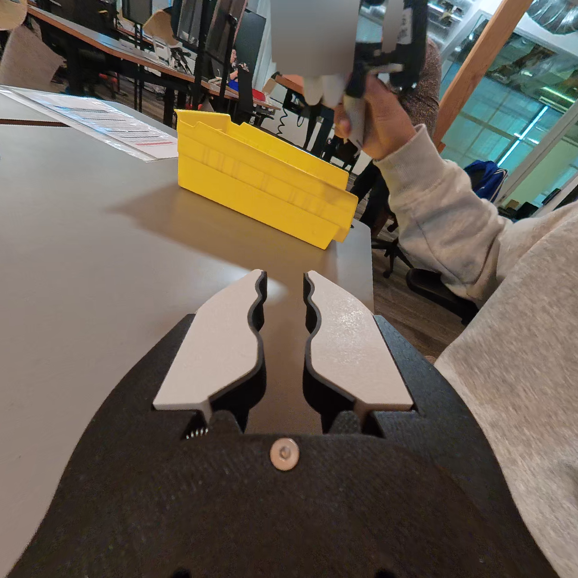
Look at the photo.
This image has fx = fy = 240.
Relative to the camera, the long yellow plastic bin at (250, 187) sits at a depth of 37.1 cm.
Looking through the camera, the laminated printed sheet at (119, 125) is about 51.6 cm away.
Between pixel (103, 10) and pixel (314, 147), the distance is 336.5 cm.
